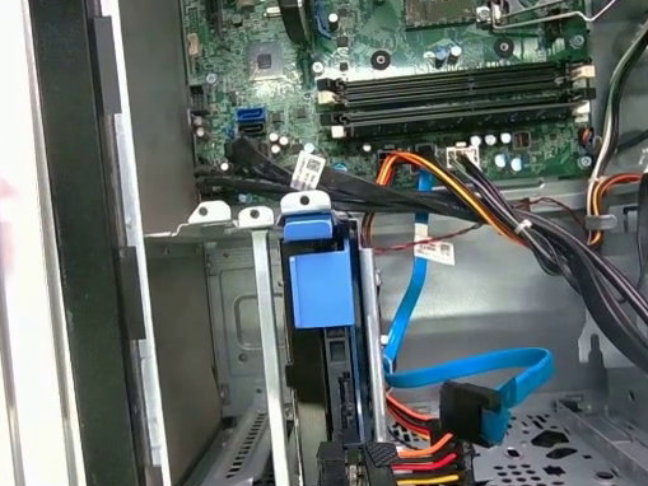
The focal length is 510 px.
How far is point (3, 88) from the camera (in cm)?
34.5
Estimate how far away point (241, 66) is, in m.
0.318
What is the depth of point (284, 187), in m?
0.259
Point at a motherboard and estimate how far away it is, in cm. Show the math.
Location: (343, 61)
Edges: (189, 70), (592, 70)
Span in pixels = 592 - 189 = 403 px
True span: about 24.3 cm
Distance from the camera = focal length * true span / span in pixels = 510 * 24.3 / 403 = 30.8 cm
